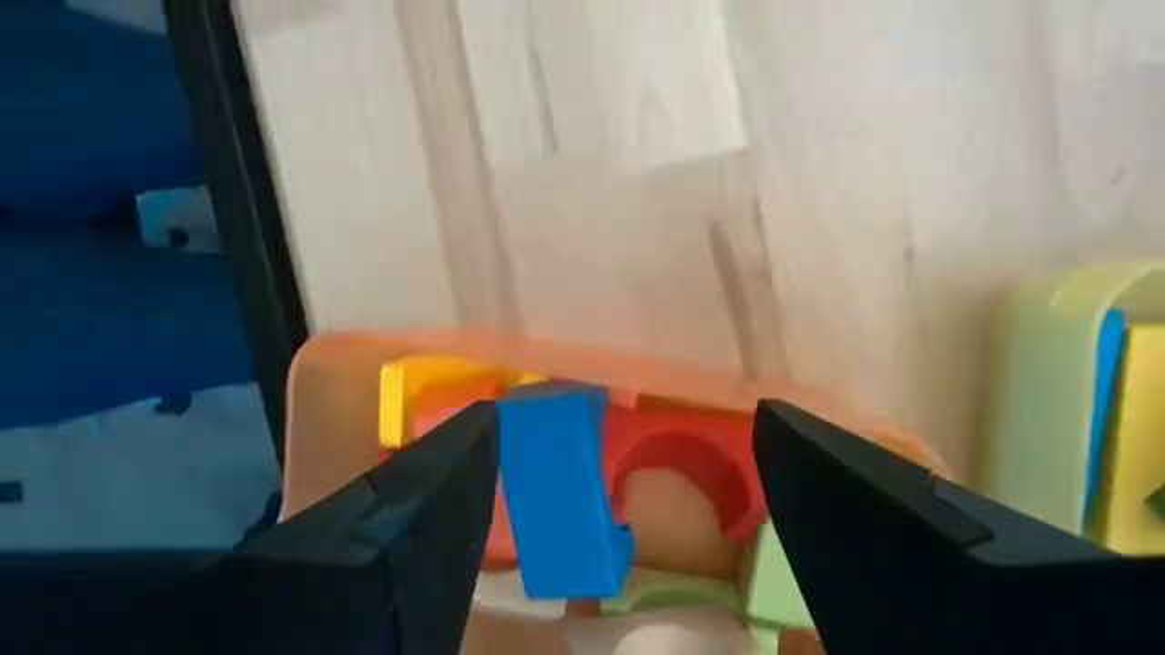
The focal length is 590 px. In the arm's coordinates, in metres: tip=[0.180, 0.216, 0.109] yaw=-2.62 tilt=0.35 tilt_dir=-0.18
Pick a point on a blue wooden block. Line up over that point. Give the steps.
Blue wooden block: pixel (554, 483)
Where the gripper would land: (691, 333)
Error right in the picture ≈ -0.033 m
Error up in the picture ≈ -0.036 m
Picture right, in the arm's axes = (cos(yaw), sin(yaw)) = (cos(-2.62), sin(-2.62)) = (-0.867, -0.498)
Picture up, in the arm's axes = (-sin(yaw), cos(yaw)) = (0.498, -0.867)
Move = error right × picture right + error up × picture up = -0.033 × (-0.867, -0.498) + (-0.036) × (0.498, -0.867) = (0.011, 0.048) m
New position = tip + move = (0.180, 0.216) + (0.011, 0.048) = (0.191, 0.264) m
Distance to move = √(0.011² + 0.048²) = 0.049 m
Lined up to begin with (within 0.02 m)? 0.049 ≥ 0.02, so no
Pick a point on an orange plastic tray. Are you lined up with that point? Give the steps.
Orange plastic tray: pixel (337, 364)
Where the gripper would land: (691, 333)
Error right in the picture ≈ -0.105 m
Error up in the picture ≈ -0.006 m
Picture right, in the arm's axes = (cos(yaw), sin(yaw)) = (cos(-2.62), sin(-2.62)) = (-0.867, -0.498)
Picture up, in the arm's axes = (-sin(yaw), cos(yaw)) = (0.498, -0.867)
Move = error right × picture right + error up × picture up = -0.105 × (-0.867, -0.498) + (-0.006) × (0.498, -0.867) = (0.088, 0.057) m
New position = tip + move = (0.180, 0.216) + (0.088, 0.057) = (0.268, 0.273) m
Distance to move = √(0.088² + 0.057²) = 0.105 m
Lined up (within 0.02 m)? 0.105 ≥ 0.02, so no
